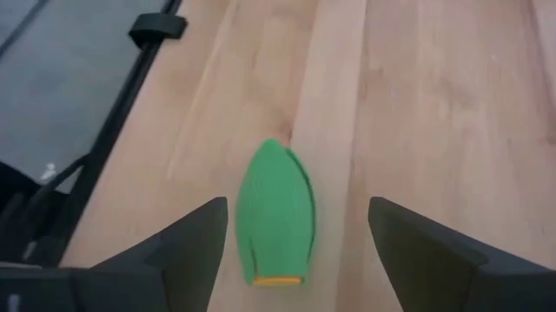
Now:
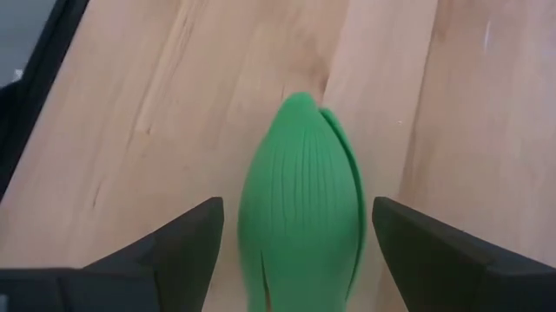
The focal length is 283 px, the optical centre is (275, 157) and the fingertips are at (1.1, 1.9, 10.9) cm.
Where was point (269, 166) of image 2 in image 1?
[252, 187]
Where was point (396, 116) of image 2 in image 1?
[340, 148]
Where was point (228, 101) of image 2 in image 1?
[227, 152]
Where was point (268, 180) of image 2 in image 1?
[252, 196]
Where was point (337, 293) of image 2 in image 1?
[304, 258]
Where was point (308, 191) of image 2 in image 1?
[279, 200]
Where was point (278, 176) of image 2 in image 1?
[258, 193]
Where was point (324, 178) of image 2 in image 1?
[288, 191]
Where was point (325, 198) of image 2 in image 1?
[290, 202]
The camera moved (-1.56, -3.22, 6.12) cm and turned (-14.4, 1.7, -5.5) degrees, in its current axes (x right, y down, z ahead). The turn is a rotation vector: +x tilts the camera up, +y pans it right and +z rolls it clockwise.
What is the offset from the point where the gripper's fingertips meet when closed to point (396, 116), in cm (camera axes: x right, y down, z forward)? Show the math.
Same point in image 1: (340, 148)
Lens distortion: small
Without the rotation = (340, 148) rotated by (14.4, -1.7, 5.5) degrees = (338, 81)
Shift in x = 338 − 396 = -58 px
Pixels from centre = 338 − 275 = 63 px
Depth = (focal length × move right − pixels from centre × move ahead) ÷ shift = (283 × (-1.56) − 63 × 6.12) ÷ (-58) = (-441.48 − 385.56) ÷ (-58) = -827.04 ÷ (-58) = 14.3 cm
Right of the camera = (x − centre x) × depth ÷ focal length = (396 − 275) × 14.3 ÷ 283 = 6.1 cm
Down from the camera = (y − centre y) × depth ÷ focal length = (116 − 157) × 14.3 ÷ 283 = -2.1 cm
Offset = (right, down, depth) − fingertips = (6.1, -2.1, 14.3) − (1.1, 1.9, 10.9) = (5.0, -4.0, 3.4) cm
Would closing now pinch that exact spot? no
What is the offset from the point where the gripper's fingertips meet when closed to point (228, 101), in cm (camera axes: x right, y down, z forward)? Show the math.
Same point in image 1: (227, 152)
Lens distortion: small
Without the rotation = (227, 152) rotated by (14.4, -1.7, 5.5) degrees = (220, 74)
Shift in y = 74 − 101 = -27 px
Pixels from centre = 74 − 157 = -83 px
Depth = (focal length × move down − pixels from centre × move ahead) ÷ shift = (283 × (-3.22) − (-83) × 6.12) ÷ (-27) = (-911.26 − (-507.96)) ÷ (-27) = -403.3 ÷ (-27) = 14.9 cm
Right of the camera = (x − centre x) × depth ÷ focal length = (228 − 275) × 14.9 ÷ 283 = -2.5 cm
Down from the camera = (y − centre y) × depth ÷ focal length = (101 − 157) × 14.9 ÷ 283 = -2.9 cm
Offset = (right, down, depth) − fingertips = (-2.5, -2.9, 14.9) − (1.1, 1.9, 10.9) = (-3.6, -4.8, 4.0) cm
Would closing now pinch that exact spot? no
